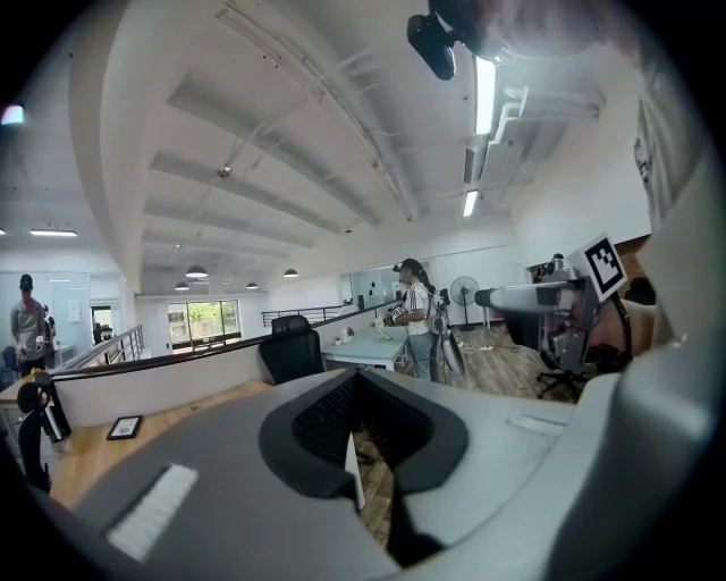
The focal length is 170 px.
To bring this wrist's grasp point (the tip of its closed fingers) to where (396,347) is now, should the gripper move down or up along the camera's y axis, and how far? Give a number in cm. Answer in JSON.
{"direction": "down", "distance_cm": 50.6}

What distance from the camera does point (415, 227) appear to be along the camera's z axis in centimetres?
511.5

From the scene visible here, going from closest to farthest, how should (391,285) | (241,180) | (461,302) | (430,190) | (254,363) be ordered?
(254,363) < (241,180) < (430,190) < (461,302) < (391,285)

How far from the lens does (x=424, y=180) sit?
3.326 meters

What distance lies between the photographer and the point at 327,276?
19.862 feet

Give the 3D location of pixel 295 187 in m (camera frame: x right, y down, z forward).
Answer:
(-1.424, -2.218, 3.380)

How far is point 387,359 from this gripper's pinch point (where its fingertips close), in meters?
1.342

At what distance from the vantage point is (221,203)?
10.290ft

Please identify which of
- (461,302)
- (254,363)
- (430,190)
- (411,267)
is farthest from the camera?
(461,302)

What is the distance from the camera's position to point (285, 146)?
7.147ft

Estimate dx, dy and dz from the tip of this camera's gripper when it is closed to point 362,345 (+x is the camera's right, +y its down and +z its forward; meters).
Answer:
(0.022, 0.554, 1.616)

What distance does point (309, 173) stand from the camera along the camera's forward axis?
276.7 centimetres

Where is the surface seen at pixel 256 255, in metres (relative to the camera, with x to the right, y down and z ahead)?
(-3.935, -1.204, 5.964)

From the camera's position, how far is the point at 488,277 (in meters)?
4.291

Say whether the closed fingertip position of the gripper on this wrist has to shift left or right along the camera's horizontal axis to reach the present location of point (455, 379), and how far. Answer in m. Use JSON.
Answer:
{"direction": "right", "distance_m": 1.341}

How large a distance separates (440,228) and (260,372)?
18.005 feet

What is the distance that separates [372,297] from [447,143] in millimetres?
4764

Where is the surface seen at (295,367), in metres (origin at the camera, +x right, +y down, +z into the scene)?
(-0.511, 0.640, 1.251)

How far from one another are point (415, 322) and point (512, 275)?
4.591m

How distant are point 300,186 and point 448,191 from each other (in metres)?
3.554

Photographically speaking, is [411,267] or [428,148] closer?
[411,267]

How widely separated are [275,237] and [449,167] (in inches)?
206.82

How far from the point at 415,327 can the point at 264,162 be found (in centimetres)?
357.2

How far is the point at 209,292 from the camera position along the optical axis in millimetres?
4762

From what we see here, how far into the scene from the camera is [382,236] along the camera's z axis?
549.0 centimetres

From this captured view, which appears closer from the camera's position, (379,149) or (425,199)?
(379,149)

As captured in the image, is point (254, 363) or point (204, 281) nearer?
point (254, 363)
